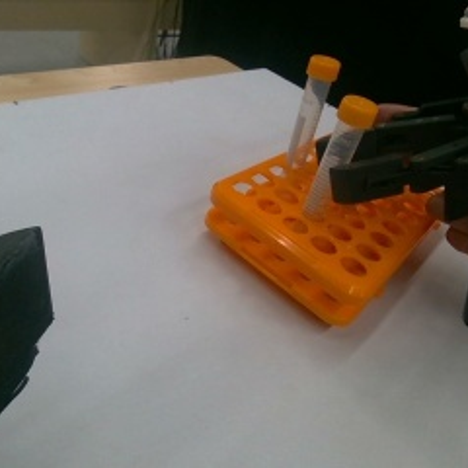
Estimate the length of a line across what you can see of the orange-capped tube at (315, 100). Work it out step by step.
Actual size ≈ 8.2 cm
Edge pixels: (299, 166), (326, 56)
Size in pixels = √((326 − 299)² + (166 − 56)²) = 113 px
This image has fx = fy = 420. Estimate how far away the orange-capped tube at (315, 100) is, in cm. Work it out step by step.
Depth = focal length × actual size ÷ size in pixels = 420 × 8.2 ÷ 113 = 30.5 cm
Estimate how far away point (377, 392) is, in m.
0.25
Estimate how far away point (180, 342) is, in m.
0.25
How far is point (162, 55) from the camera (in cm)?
185.5
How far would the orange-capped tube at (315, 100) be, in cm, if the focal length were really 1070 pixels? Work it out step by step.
Depth = focal length × actual size ÷ size in pixels = 1070 × 8.2 ÷ 113 = 77.6 cm
